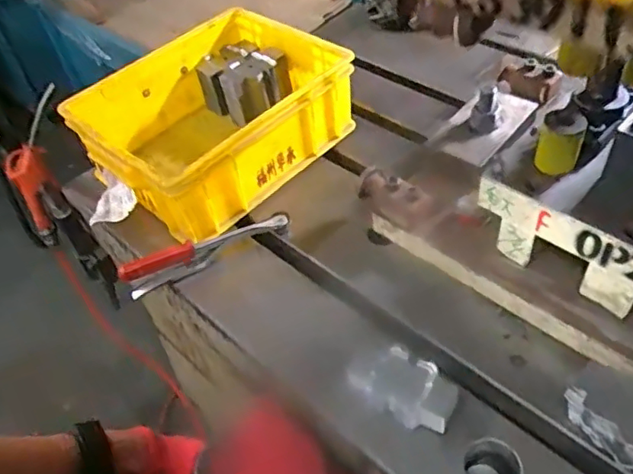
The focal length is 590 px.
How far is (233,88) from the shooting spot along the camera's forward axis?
93.8 centimetres

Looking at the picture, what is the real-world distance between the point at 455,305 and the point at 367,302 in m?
0.11

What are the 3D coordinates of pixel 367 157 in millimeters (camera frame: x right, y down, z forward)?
(76, -119, 877)

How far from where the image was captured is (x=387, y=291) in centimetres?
73.5

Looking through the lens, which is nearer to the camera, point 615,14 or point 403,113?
point 615,14

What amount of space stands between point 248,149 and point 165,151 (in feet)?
0.91

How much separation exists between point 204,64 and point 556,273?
661 mm

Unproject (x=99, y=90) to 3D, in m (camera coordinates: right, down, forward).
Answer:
(-0.342, -0.231, 0.925)

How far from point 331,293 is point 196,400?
101.4 centimetres

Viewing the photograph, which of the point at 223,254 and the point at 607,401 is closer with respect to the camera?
the point at 607,401

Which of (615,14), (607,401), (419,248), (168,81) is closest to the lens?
(615,14)

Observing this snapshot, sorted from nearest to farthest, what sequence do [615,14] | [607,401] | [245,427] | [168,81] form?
[615,14] → [607,401] → [245,427] → [168,81]

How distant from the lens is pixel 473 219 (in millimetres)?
705

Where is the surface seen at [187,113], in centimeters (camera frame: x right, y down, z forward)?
(-23.2, -22.3, 105.4)

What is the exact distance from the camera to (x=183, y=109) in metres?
1.05

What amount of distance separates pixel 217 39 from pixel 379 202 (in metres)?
0.45

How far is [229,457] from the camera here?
60.1 cm

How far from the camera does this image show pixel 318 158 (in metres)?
0.89

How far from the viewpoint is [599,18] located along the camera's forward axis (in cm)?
44.1

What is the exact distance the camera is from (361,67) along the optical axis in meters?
1.02

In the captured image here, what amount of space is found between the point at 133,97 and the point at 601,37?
2.370ft

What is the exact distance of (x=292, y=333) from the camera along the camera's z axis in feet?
2.49

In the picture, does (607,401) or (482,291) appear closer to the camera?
(607,401)
